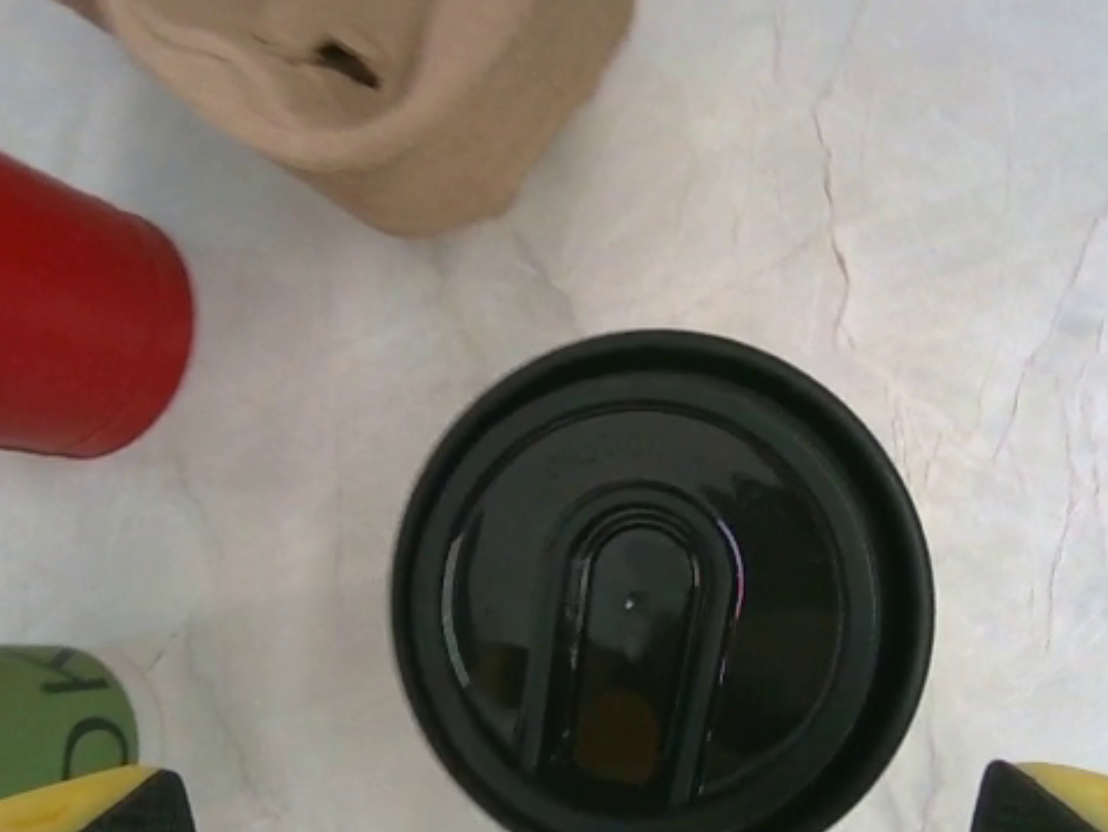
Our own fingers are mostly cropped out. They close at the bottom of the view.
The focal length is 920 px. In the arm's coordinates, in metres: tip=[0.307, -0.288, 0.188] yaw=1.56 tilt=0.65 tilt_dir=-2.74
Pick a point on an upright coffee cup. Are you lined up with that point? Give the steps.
Upright coffee cup: pixel (660, 603)
Going straight down, the gripper lands at: (667, 744)
Error right in the image ≈ 0.000 m
Error up in the image ≈ 0.021 m
Image right, in the arm's axes = (cos(yaw), sin(yaw)) = (cos(1.56), sin(1.56)) = (0.011, 1.000)
Image up, in the arm's axes = (-sin(yaw), cos(yaw)) = (-1.000, 0.011)
Move = error right * image right + error up * image up = 0.000 * (0.011, 1.000) + 0.021 * (-1.000, 0.011) = (-0.021, 0.000) m
Target = tip + move = (0.307, -0.288) + (-0.021, 0.000) = (0.286, -0.288) m
Distance to move = sqrt((-0.021)^2 + 0.000^2) = 0.021 m
Lined up (within 0.02 m)? 0.021 >= 0.02, so no
